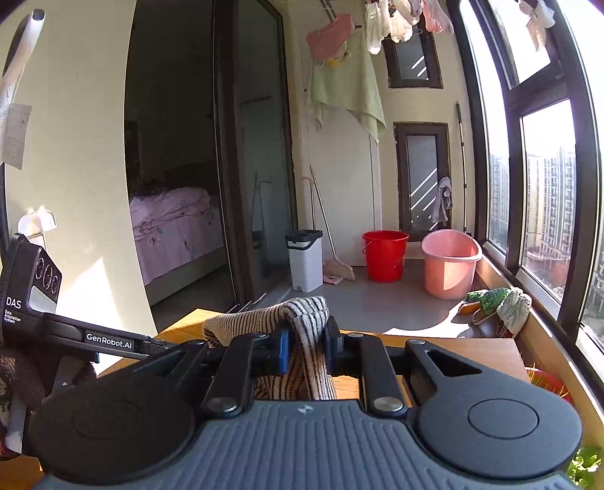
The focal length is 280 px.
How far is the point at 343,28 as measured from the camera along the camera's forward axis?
4.417 feet

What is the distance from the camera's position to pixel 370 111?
1611 millimetres

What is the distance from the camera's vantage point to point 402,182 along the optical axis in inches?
81.48

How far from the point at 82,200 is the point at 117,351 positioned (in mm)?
655

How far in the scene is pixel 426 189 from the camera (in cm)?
203.4

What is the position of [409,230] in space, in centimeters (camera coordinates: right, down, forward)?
(82.9, -21.0, 215.6)

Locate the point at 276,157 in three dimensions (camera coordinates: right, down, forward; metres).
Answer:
(-0.240, -0.791, 2.146)

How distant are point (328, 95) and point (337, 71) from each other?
20.0 centimetres

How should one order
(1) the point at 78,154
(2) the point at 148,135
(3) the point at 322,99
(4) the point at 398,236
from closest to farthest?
(1) the point at 78,154
(2) the point at 148,135
(3) the point at 322,99
(4) the point at 398,236

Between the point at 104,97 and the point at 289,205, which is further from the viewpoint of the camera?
the point at 289,205

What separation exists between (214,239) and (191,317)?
178.2 cm

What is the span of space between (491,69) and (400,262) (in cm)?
156.6

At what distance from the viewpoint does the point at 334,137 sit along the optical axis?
2.06 metres

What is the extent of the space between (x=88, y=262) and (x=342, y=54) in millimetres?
1916

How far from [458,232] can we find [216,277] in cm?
187.6

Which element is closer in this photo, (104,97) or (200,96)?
(104,97)

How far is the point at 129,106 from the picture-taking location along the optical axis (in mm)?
1268

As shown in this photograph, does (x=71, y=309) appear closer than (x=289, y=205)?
Yes

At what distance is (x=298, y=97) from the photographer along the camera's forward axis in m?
2.06

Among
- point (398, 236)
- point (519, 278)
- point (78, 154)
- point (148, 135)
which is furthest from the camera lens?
point (398, 236)

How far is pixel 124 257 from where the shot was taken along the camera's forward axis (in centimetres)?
71.1

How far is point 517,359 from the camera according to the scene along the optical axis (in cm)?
28.7

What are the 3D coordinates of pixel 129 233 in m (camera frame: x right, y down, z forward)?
(-0.532, -0.067, 0.727)
